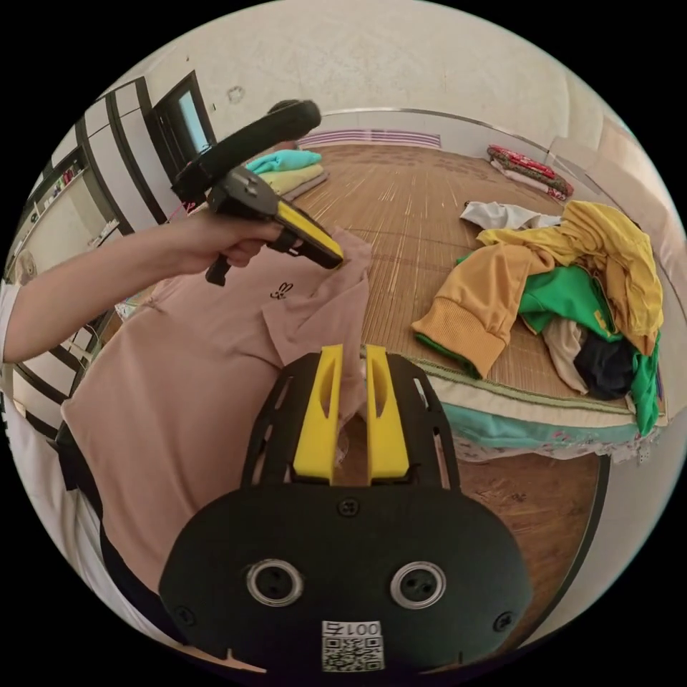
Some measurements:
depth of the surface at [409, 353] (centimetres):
21.9
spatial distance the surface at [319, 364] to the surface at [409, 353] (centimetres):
14.7
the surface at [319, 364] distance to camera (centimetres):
10.0
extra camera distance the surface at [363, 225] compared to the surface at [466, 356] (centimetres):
18.8
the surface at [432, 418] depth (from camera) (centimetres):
7.3
